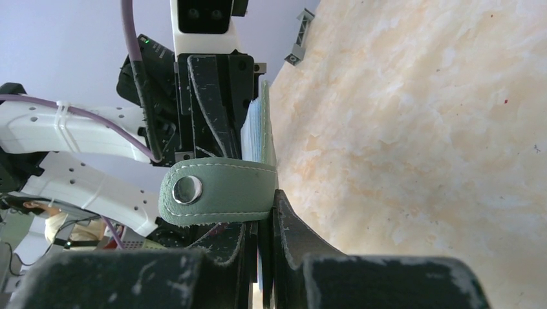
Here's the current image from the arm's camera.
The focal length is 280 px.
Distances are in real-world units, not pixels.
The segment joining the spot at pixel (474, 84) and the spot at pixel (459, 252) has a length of 0.150 meters.
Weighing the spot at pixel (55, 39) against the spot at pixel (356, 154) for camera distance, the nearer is the spot at pixel (356, 154).
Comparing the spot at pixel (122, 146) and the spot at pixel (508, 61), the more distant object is the spot at pixel (122, 146).
